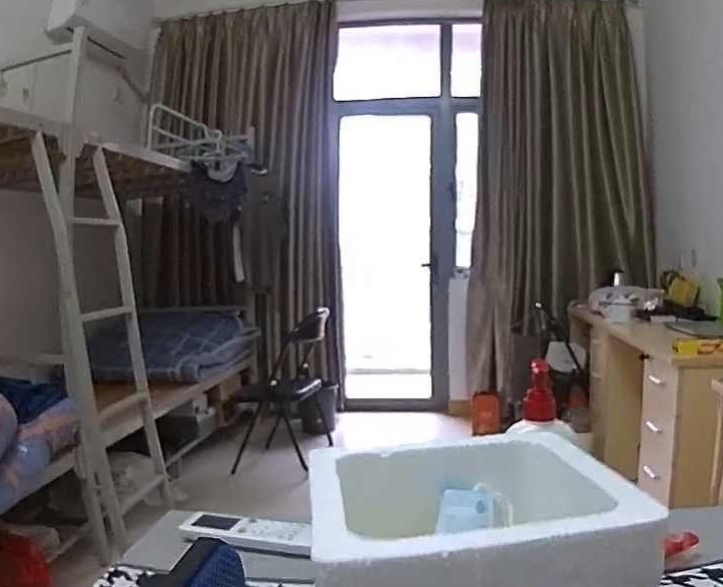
Query: Figure out whether the spot at pixel column 51, row 236 or the spot at pixel column 288, row 105 is nearer the camera.
Result: spot at pixel column 51, row 236
Query: Compute the depth of the spot at pixel column 673, row 292 in camera coordinates. Use meters. Leave out the unit.
Result: 2.75
Query: Can you tell if the spot at pixel column 9, row 368 is closer to the camera than the spot at pixel column 652, row 192? Yes or no?
Result: Yes.
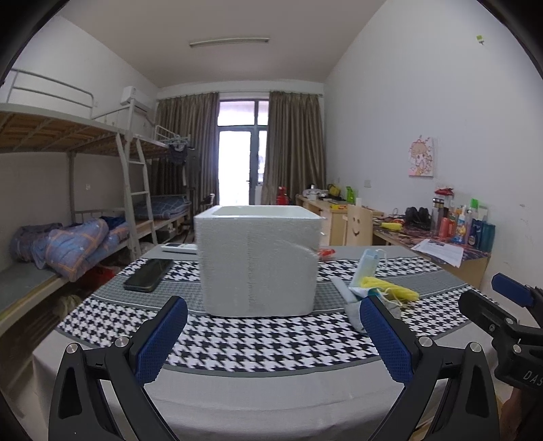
Query: Figure out whether the spot at pixel column 94, row 237 or the spot at pixel column 377, row 259 is nearer the camera.
Result: spot at pixel column 377, row 259
Query: Compute the depth of the spot at pixel column 239, row 156 in camera coordinates. Use meters. Leave out the unit.
Result: 3.80
Query: Can you tell if the spot at pixel column 355, row 164 is closer to the camera than the spot at pixel column 369, row 144? Yes or no?
Result: No.
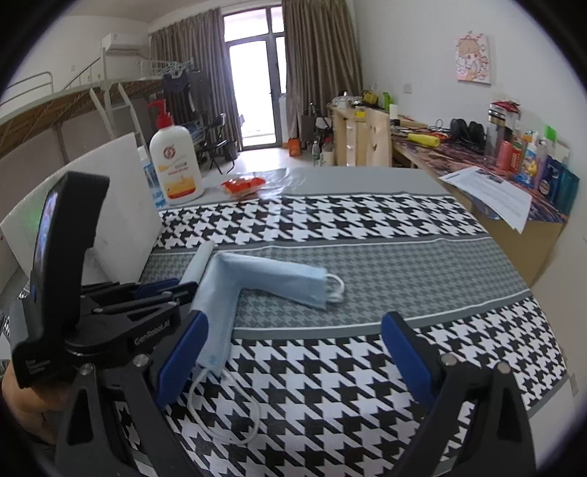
Query: Figure out whether the spot at pixel column 157, row 385 or the spot at pixel column 279, row 115 is nearer the camera.
Result: spot at pixel column 157, row 385
Query: Compute the depth of the spot at pixel column 147, row 184 in camera coordinates. Use meters. Leave out the unit.
Result: 0.24
Query: Can you tell if the spot at pixel column 201, row 146 is closer to the camera than the spot at pixel column 324, row 118? Yes or no?
Result: No.
